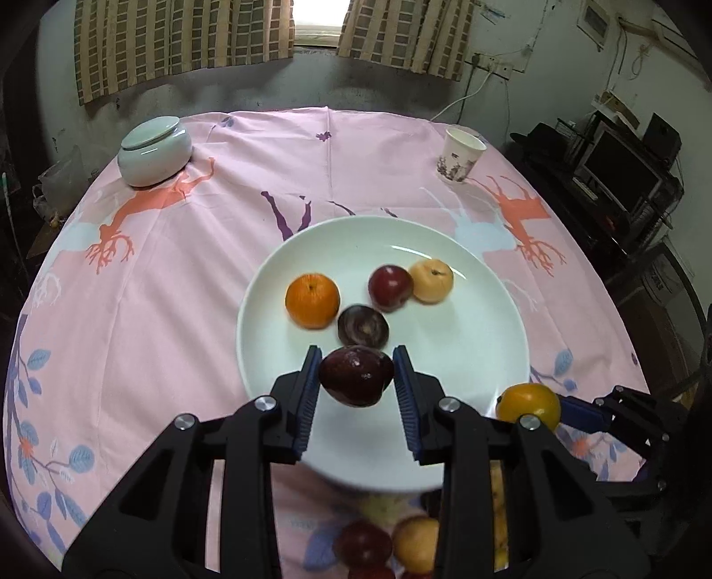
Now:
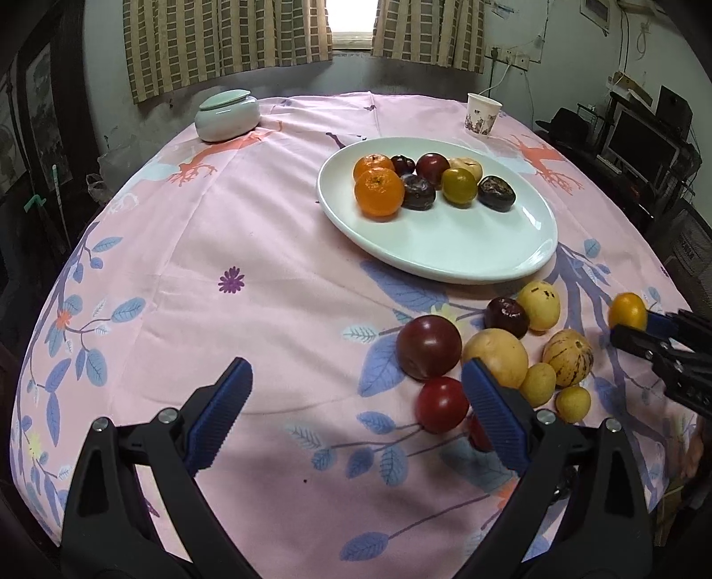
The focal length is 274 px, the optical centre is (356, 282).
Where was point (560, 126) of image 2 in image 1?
[538, 144]
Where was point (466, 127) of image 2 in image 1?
[437, 170]
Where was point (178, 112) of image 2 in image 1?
[125, 113]
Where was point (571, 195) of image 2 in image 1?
[551, 278]
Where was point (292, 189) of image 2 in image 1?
[213, 308]
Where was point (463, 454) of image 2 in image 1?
out of view
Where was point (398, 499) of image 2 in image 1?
out of view
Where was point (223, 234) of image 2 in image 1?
[145, 382]
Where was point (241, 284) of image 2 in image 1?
hidden
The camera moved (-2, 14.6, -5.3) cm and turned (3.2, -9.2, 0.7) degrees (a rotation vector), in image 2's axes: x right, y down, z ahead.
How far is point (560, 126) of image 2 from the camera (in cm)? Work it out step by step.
In image 1: (538, 144)
Lens distortion: too large to triangulate
Estimated depth ~ 85.7 cm
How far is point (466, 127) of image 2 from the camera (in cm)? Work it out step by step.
In image 1: (437, 170)
Lens distortion: too large to triangulate
Estimated depth ~ 46.1 cm
